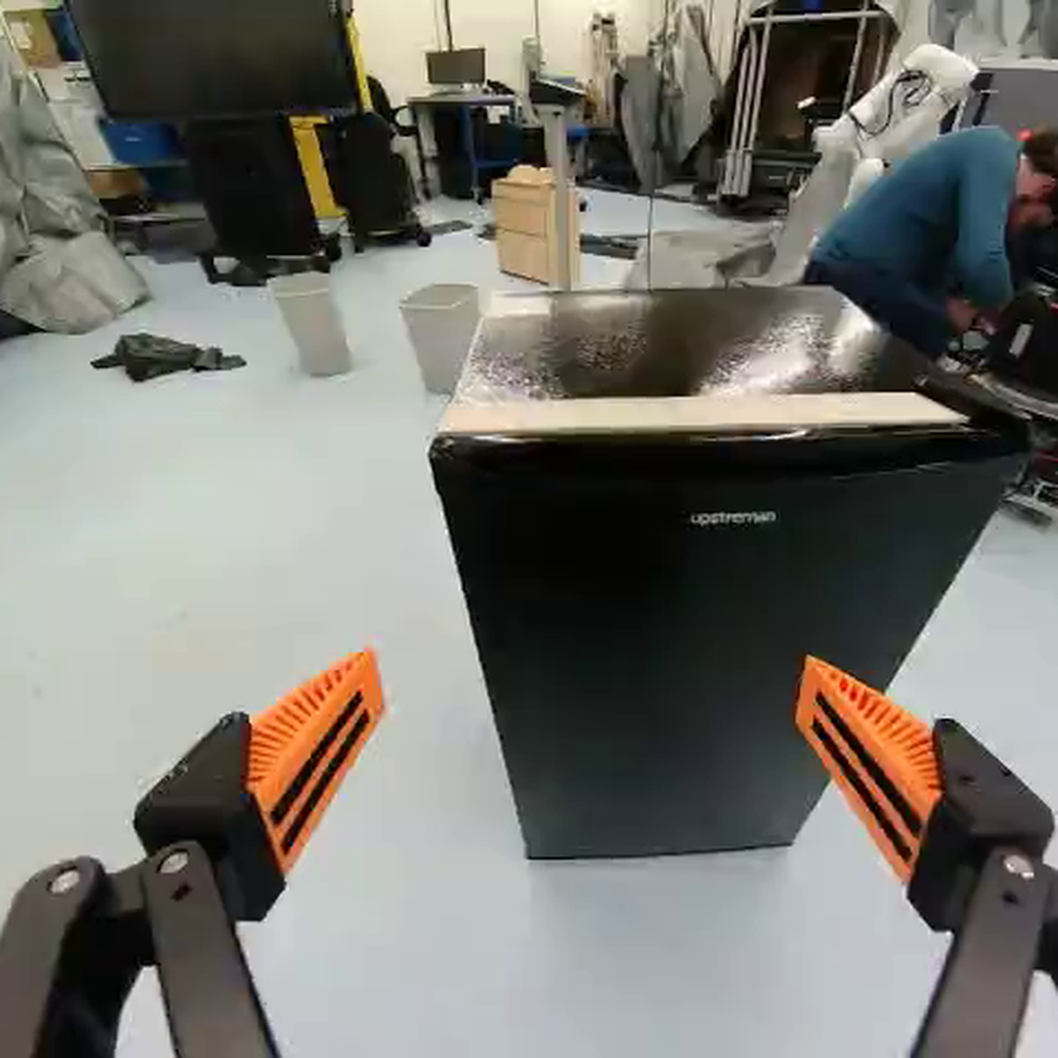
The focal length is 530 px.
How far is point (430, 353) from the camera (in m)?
2.137
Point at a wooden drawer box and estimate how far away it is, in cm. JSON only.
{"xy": [534, 232], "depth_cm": 326.0}
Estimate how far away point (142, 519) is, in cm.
161.0
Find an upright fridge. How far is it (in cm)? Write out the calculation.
Location: (719, 640)
Opposite edges: (462, 580), (966, 559)
Span in pixels = √((966 - 462)² + (580 - 559)²) = 504 px
True span ≈ 45.1 cm
Distance = focal length × true span / span in pixels = 530 × 45.1 / 504 = 47.4 cm
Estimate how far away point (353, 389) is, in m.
2.318
